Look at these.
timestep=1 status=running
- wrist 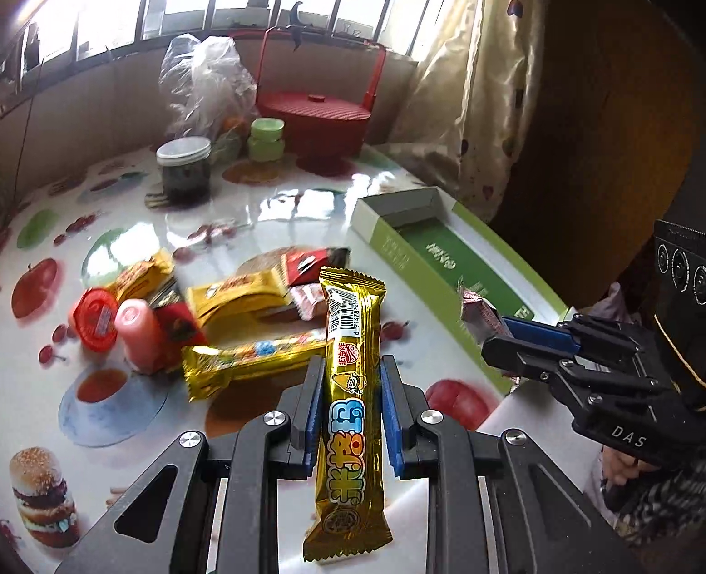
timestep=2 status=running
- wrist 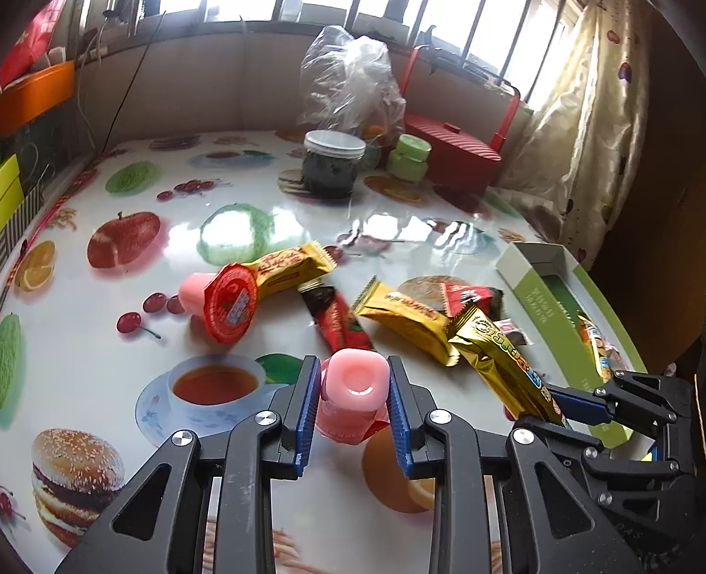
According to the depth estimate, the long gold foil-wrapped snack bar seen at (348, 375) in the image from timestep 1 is 4.1 in from the camera.
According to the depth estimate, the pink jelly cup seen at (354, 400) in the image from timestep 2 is 3.8 in from the camera.
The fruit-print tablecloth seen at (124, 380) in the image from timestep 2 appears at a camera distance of 4.8 in.
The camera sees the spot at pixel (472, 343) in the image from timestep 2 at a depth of 5.1 in.
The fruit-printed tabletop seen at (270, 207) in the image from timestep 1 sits 12.1 in from the camera.
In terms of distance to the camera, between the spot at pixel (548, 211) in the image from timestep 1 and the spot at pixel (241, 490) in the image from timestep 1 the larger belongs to the spot at pixel (548, 211) in the image from timestep 1.
